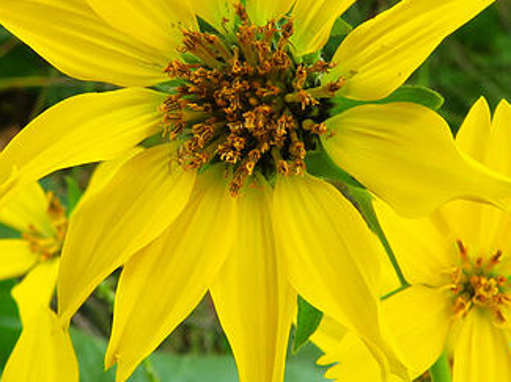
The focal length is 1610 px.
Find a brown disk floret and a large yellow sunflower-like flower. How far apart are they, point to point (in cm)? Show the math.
Brown disk floret: at (246, 101), depth ≈ 20.8 cm
Large yellow sunflower-like flower: at (235, 99), depth ≈ 20.8 cm
Offset in the image plane ≈ 0.1 cm
Depth offset = 20.8 - 20.8 = 0.0 cm
Total distance = √(offset in the image plane² + depth offset²) = √(0.1² + 0.0²) = 0.1 cm
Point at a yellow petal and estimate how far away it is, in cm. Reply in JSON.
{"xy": [255, 301], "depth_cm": 20.3}
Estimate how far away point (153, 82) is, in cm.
21.4
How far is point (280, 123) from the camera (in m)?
0.206
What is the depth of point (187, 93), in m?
0.212
